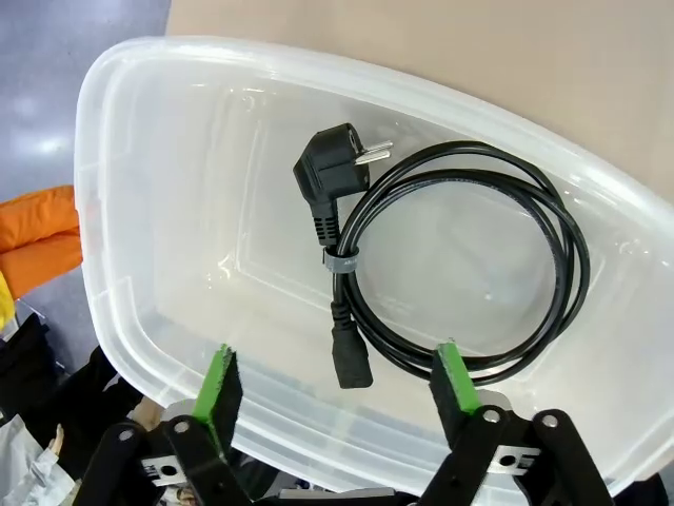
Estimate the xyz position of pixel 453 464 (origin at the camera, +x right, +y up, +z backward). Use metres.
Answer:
(0.028, -0.047, -0.078)

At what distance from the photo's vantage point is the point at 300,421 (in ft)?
0.756

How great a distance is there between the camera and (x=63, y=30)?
1.191 meters

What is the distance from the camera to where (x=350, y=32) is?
19.7 centimetres

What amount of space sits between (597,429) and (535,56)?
292 millimetres

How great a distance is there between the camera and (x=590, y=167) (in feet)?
0.326

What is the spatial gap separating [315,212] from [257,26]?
128 mm

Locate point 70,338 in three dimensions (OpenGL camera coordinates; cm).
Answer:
(-188.7, -55.1, -221.9)

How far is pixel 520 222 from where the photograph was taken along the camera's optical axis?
21.3 cm

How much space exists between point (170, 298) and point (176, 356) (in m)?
0.042

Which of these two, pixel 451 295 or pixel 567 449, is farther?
pixel 451 295

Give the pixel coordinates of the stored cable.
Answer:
(334,258)

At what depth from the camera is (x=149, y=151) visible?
0.184 metres

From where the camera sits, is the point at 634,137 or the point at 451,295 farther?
the point at 451,295

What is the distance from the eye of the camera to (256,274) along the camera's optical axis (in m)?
0.287

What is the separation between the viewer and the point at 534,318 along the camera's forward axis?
0.784 ft

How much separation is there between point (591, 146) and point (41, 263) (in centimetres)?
132.5

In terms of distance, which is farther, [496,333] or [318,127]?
[496,333]
